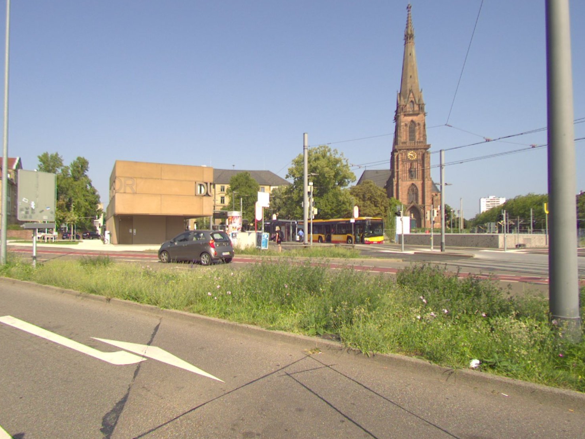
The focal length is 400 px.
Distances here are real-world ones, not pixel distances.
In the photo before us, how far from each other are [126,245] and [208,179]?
34.0ft

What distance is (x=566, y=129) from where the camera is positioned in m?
5.03

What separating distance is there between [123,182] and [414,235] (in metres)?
33.7

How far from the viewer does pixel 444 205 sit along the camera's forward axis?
2941 centimetres

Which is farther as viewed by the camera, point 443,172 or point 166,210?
point 166,210

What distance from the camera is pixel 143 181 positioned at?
35.5m

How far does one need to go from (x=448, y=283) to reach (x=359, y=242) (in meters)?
36.5

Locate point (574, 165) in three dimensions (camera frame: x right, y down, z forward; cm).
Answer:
(329, -61, 497)

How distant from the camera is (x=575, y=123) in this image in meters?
5.00

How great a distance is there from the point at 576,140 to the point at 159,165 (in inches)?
1388

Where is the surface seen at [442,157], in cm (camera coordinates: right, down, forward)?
(1066, -431, 2948)

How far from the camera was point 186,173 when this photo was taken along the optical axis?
37.5 metres

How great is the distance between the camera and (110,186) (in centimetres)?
4129

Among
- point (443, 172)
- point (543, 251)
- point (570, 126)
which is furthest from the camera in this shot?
point (543, 251)

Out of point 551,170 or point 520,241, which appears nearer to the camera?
point 551,170

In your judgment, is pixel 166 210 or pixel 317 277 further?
pixel 166 210

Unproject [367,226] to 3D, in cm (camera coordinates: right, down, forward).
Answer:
(738, 73, 4085)

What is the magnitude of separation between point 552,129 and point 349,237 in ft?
126

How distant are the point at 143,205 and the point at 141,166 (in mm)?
3538

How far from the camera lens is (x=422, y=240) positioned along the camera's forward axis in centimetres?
4789

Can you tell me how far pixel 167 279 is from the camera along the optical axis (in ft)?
29.8

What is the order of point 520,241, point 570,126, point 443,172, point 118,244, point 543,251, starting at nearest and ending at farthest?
point 570,126 < point 443,172 < point 543,251 < point 118,244 < point 520,241

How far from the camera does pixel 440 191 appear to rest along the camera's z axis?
29.4 meters
